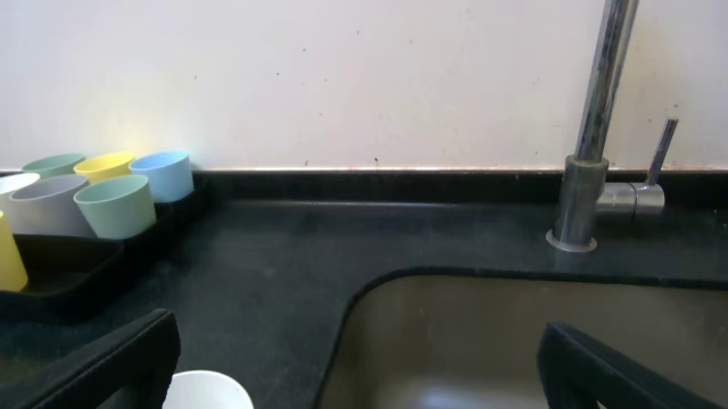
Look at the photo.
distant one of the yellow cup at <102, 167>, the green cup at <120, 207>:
yellow cup
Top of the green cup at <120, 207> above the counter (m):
0.081
